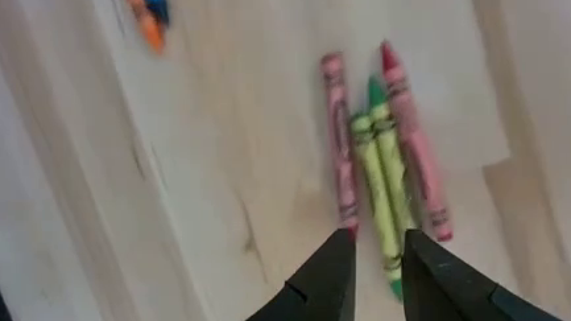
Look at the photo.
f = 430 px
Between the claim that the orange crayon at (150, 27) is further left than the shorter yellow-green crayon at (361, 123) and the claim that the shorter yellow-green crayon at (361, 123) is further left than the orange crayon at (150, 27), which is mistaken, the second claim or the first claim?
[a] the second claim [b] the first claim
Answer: [a] the second claim
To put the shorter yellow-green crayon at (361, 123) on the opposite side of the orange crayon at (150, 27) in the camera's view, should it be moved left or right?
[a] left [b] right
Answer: [a] left
